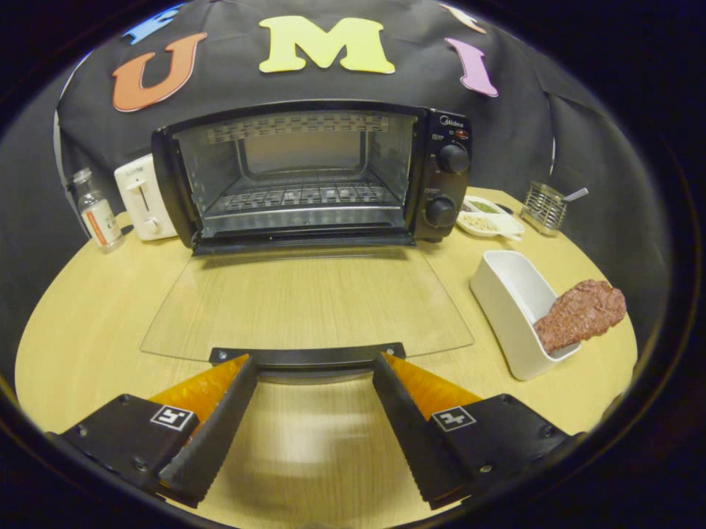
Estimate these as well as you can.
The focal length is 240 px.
1. whether the spot at column 444, row 148 is farther from the viewer than the white rectangular dish at pixel column 515, row 308
Yes
2. How far is the white toaster at pixel column 144, row 198 from me, looking through this camera? In centimeters, please.
Roughly 23.9 centimeters from the viewpoint.
3. From where this photo was taken, how far away is the spot at column 368, row 401? In centimeters, please.
14.1 centimeters or so.
4. From where this photo was taken, how far away is the spot at column 446, row 115? In centimeters, please.
Roughly 18.7 centimeters.
5. Order the spot at column 400, row 324 and the spot at column 367, row 212 by distance to the camera: which is closest?
The spot at column 400, row 324, it seems.
